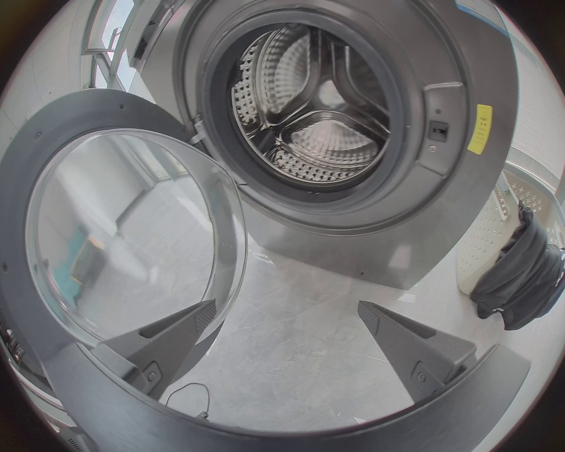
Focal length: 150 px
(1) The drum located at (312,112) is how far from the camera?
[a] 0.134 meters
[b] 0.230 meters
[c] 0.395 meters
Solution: c
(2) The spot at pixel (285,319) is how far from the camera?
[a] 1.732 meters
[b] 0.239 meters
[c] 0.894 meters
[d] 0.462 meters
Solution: d
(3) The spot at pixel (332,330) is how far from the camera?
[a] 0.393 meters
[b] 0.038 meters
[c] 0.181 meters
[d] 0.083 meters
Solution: a
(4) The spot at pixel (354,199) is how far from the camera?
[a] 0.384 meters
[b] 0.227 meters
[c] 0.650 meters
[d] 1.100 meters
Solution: b
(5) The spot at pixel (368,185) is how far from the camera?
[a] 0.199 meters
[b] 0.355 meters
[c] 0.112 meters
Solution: a
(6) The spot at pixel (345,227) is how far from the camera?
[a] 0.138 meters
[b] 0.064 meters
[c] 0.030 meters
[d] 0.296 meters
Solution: d
